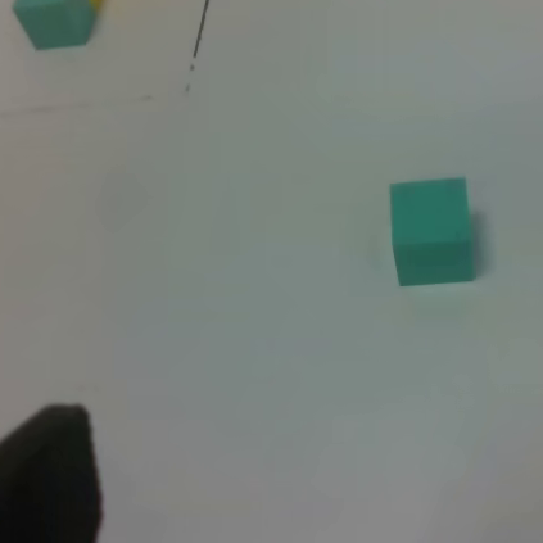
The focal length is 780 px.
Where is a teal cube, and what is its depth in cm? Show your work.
Location: (433, 248)
Edges: (428, 181), (436, 282)
Apparent span = √((436 - 428)² + (282 - 181)²) = 101 px
True span ≈ 5.4 cm
Depth = focal length × true span / apparent span = 780 × 5.4 / 101 = 41.7 cm
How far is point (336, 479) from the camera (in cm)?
36.0
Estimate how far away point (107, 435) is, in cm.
38.8
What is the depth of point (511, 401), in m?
0.372
